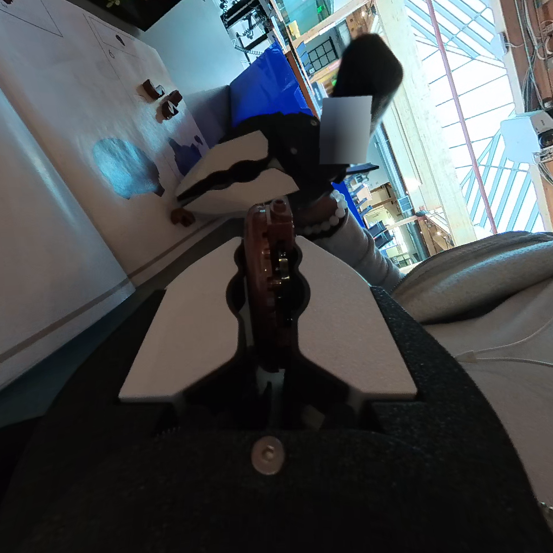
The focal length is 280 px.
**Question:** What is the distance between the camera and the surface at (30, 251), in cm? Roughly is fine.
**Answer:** 10

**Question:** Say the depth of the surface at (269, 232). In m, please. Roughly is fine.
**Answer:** 0.11

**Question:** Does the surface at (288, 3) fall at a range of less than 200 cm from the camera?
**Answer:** No

